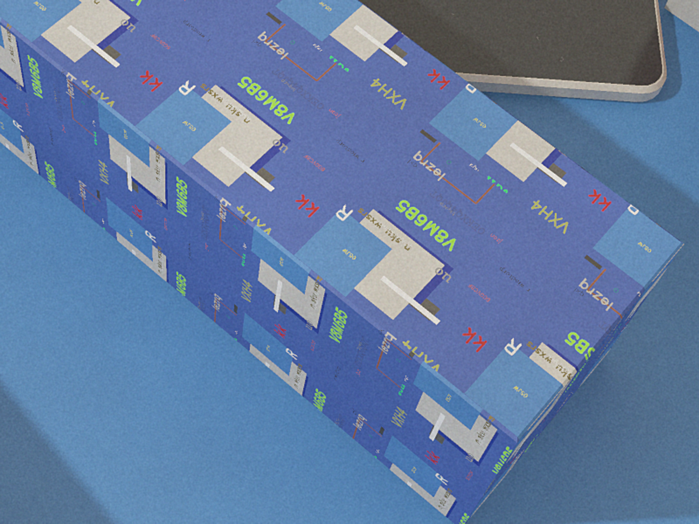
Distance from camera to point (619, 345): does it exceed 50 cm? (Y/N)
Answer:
N
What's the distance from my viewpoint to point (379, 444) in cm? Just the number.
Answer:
37.8
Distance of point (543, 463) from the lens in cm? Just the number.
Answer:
39.3
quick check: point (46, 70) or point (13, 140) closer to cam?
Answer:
point (46, 70)
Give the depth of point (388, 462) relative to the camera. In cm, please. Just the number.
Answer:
38.3
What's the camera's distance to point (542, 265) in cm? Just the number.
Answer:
33.9
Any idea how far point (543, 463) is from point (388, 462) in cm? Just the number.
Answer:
4.6
